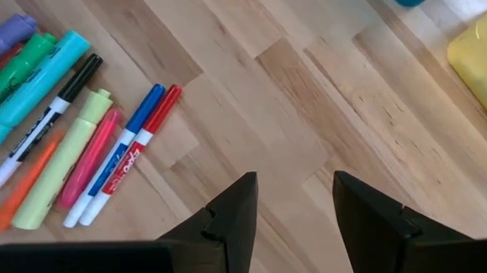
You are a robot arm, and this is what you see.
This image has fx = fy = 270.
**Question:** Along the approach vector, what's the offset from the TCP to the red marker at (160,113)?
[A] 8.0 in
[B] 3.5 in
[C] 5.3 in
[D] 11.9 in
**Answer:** [C]

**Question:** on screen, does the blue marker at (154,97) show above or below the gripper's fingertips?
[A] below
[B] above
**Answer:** [B]

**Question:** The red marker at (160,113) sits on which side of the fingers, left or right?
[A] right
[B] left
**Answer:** [B]

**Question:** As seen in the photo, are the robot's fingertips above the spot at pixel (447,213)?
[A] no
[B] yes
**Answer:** [B]

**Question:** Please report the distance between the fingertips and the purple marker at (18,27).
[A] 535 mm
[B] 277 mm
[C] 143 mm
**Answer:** [B]

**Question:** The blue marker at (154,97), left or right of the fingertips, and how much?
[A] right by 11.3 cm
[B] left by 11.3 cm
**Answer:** [B]

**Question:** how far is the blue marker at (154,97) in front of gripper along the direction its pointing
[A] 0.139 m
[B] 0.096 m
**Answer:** [A]

